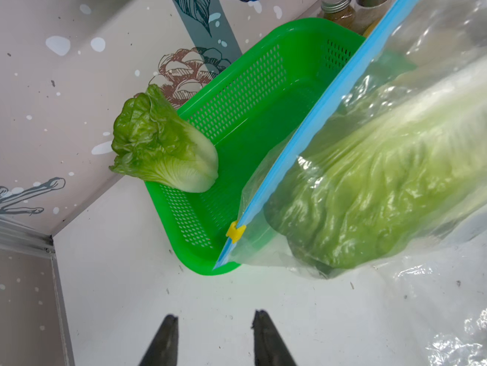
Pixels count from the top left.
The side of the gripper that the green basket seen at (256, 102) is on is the right.
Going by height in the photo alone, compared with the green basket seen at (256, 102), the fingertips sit lower.
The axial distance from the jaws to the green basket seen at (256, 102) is 43 centimetres.
